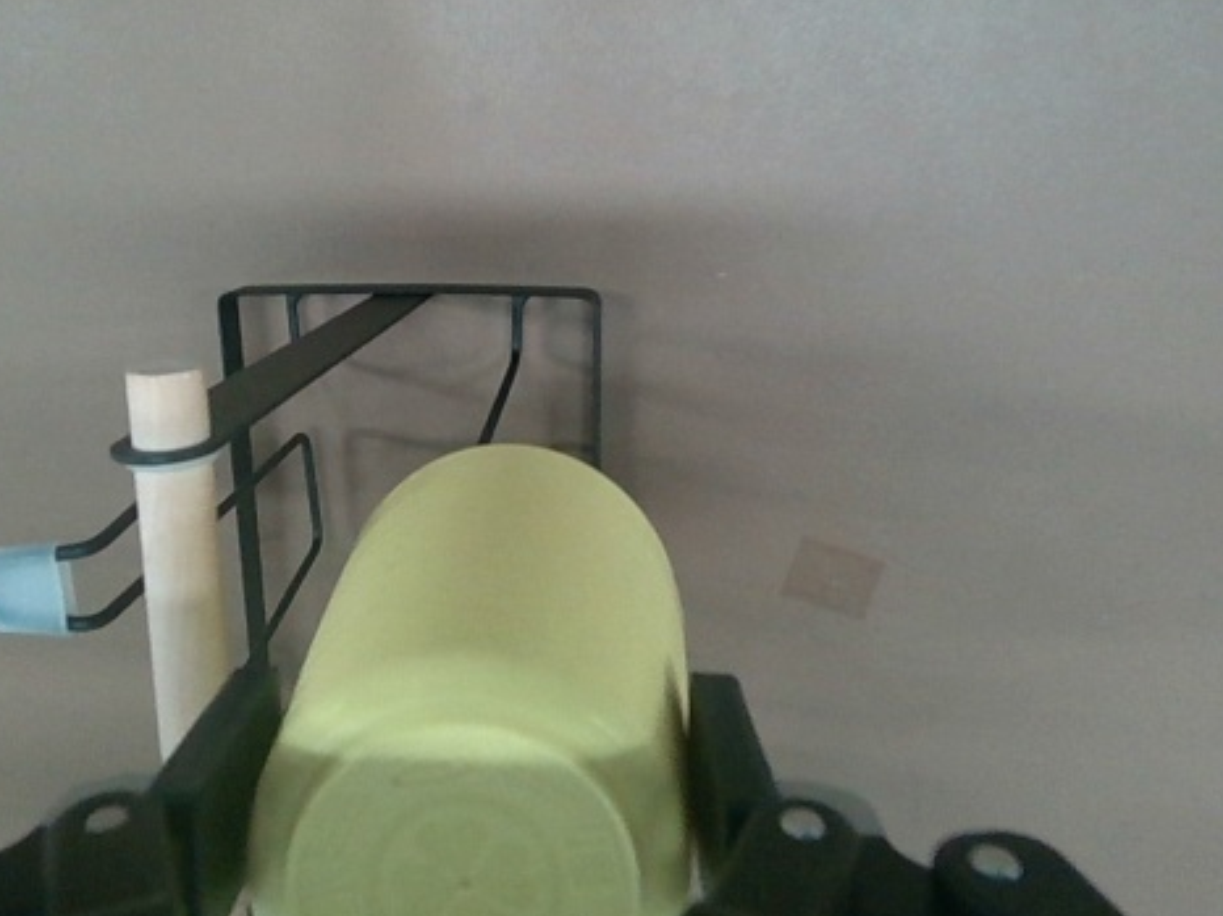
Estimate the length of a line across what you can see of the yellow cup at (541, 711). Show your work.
Physical span: about 5.5 cm
Edges: (290, 711), (683, 711)
Span in the image = 683 - 290 = 393 px
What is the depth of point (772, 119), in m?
0.322
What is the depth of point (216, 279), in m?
0.356
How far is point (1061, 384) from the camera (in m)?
0.328
